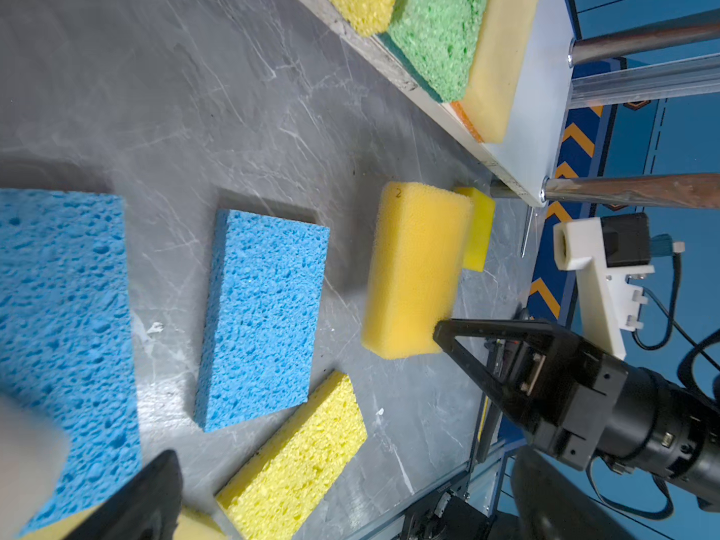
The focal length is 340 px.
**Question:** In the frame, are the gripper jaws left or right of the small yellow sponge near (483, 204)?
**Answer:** left

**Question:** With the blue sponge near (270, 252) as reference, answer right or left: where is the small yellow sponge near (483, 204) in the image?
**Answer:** right

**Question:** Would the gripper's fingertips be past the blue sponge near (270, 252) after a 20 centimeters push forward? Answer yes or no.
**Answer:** Yes

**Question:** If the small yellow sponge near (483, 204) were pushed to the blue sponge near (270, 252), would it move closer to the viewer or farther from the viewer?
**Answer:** closer

